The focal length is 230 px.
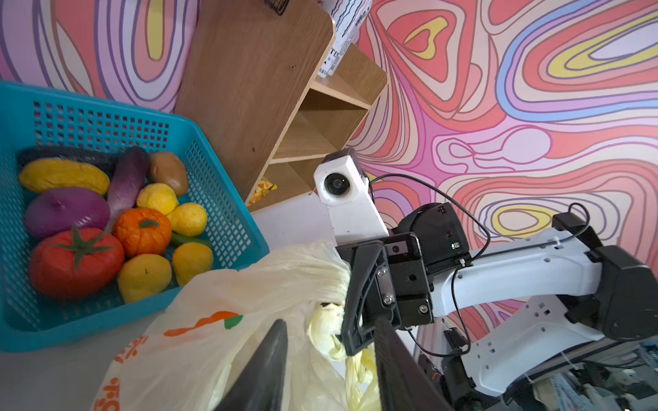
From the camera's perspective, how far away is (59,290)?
249 mm

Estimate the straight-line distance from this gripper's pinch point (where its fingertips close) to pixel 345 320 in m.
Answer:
0.044

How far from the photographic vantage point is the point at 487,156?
606 mm

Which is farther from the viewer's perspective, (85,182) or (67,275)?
(85,182)

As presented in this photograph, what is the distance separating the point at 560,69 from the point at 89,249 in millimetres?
896

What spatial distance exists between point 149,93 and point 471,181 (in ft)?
2.575

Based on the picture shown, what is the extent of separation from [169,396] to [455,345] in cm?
74.3

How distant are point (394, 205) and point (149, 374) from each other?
68.5 centimetres

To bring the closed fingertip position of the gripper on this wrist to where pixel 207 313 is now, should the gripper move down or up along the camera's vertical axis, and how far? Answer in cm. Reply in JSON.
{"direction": "down", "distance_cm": 3.0}

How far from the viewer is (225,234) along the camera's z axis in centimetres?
41.1

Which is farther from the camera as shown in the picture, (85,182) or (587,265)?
(85,182)

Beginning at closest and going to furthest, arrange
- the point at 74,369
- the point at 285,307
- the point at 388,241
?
1. the point at 285,307
2. the point at 388,241
3. the point at 74,369

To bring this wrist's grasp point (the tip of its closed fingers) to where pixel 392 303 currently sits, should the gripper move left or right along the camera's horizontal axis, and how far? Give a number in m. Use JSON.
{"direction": "right", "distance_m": 0.050}

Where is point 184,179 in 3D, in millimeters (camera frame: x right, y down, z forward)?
(-283, -40, 445)

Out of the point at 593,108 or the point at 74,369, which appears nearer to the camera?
the point at 74,369

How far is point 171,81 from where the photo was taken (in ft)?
1.565

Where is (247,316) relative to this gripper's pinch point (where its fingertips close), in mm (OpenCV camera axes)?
(-57, 24, 66)

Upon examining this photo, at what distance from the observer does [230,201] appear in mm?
411

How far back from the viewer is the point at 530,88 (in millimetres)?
542

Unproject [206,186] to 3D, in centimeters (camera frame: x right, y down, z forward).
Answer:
(-24.1, -2.9, 44.5)

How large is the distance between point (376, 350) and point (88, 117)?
1.738ft

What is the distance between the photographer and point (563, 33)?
0.500 meters

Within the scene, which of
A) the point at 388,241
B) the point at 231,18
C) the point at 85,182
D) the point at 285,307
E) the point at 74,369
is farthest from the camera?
the point at 231,18

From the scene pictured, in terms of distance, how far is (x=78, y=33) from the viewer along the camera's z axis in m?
0.340

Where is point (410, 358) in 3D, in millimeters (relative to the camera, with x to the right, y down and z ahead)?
(24, 45, 71)

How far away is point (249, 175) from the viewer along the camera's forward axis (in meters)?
0.449

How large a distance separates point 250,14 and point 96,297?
1.454ft
